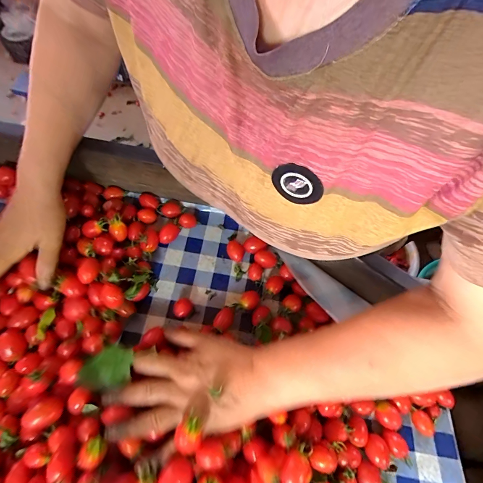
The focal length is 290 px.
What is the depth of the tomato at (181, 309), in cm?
38.0
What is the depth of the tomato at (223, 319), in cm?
37.7
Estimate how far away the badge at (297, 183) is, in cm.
20.4
